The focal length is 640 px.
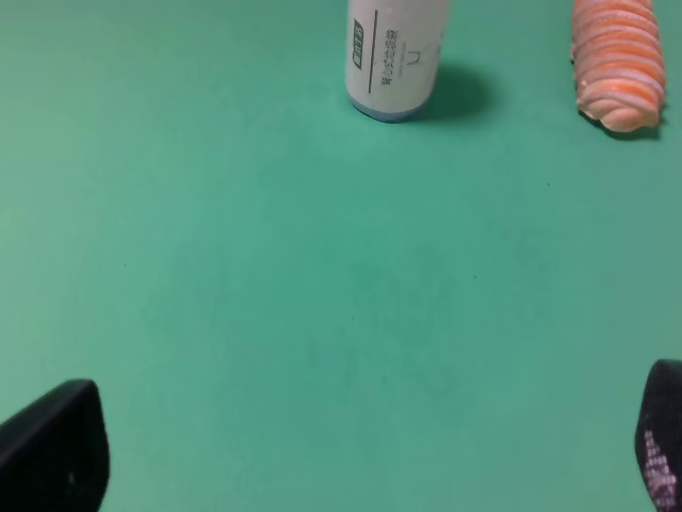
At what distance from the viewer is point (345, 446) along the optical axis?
34.4 centimetres

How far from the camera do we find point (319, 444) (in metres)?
0.34

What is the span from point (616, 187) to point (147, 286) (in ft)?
1.04

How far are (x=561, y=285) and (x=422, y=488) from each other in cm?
15.5

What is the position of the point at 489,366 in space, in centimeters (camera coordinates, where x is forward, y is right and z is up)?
(37.3, 8.2, -6.1)

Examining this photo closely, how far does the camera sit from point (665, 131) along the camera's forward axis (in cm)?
47.9

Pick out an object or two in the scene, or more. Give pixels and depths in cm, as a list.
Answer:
- roll (617, 60): 46.2 cm
- can (392, 60): 42.3 cm

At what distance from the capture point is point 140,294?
0.39 meters

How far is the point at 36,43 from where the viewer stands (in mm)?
492

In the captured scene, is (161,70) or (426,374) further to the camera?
(161,70)

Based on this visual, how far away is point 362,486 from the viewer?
1.095ft

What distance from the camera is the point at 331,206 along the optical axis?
427mm

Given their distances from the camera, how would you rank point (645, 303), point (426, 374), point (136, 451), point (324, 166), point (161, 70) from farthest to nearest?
point (161, 70), point (324, 166), point (645, 303), point (426, 374), point (136, 451)

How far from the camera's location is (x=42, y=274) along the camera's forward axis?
0.39 metres

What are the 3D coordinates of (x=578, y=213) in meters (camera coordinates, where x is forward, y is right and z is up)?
(0.435, 0.155, 0.031)

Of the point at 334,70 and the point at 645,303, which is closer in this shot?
the point at 645,303

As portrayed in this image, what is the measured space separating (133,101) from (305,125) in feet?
0.41

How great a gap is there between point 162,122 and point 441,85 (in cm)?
20.8
